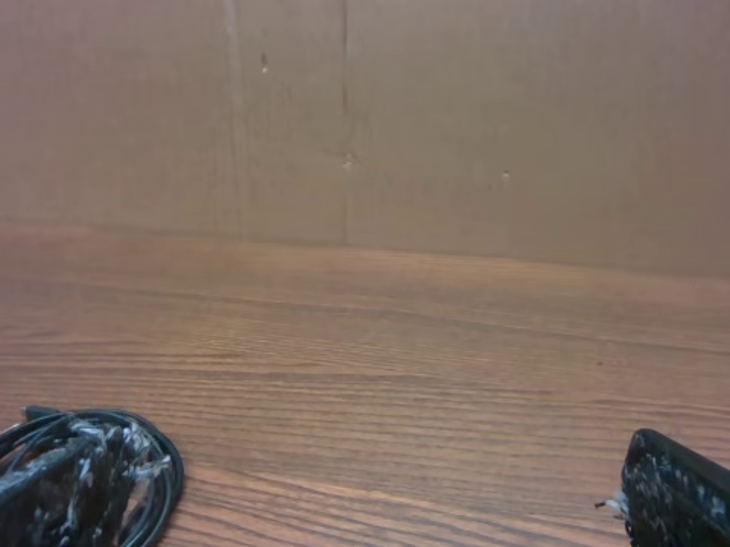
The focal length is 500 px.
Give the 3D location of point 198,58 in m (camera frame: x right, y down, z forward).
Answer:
(-0.201, -0.261, 0.604)

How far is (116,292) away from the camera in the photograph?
1.798 ft

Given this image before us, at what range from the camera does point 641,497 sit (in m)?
0.086

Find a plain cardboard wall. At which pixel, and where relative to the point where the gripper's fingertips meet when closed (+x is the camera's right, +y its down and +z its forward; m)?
[514, 123], offset (0.167, -0.205, 0.458)

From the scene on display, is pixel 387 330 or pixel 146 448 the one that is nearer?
pixel 146 448

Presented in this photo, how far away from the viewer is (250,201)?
0.665 m

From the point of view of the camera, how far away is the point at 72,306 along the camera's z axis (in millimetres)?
521

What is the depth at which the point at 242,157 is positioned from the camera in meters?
0.642

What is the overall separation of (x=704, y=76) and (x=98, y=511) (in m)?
0.619

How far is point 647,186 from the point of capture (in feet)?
1.795

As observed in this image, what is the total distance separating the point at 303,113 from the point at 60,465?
1.880ft

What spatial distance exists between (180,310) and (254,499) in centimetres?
26.1

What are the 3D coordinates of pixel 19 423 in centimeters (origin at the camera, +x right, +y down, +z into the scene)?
(-25.1, 10.9, 36.7)

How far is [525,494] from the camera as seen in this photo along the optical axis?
0.300 metres

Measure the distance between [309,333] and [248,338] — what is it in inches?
2.20

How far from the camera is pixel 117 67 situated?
63.0cm

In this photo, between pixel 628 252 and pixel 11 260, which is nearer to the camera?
pixel 628 252

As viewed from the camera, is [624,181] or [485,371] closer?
[485,371]
